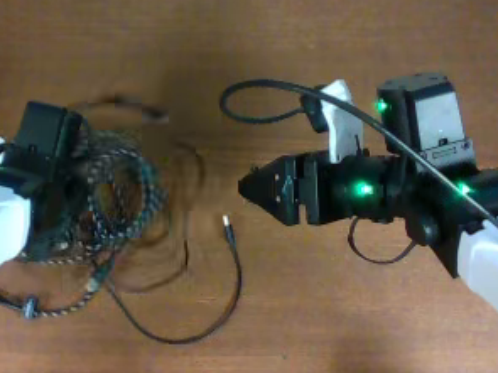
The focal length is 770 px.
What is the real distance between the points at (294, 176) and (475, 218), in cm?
18.1
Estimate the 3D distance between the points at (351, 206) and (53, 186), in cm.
27.2
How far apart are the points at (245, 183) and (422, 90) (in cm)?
21.2
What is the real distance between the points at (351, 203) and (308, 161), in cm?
5.6
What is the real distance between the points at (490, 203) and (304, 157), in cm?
18.6
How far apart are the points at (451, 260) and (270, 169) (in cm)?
19.9
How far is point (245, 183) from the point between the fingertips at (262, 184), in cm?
3.9
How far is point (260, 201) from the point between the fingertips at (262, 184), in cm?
5.0
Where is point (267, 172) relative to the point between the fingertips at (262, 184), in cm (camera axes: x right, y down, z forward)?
-0.2, -1.5, -6.0
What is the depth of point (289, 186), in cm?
71.1
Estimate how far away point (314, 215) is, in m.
0.701
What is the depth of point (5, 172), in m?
0.663
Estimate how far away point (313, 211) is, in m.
0.702
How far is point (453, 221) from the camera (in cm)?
56.8
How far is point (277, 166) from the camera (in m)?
0.725
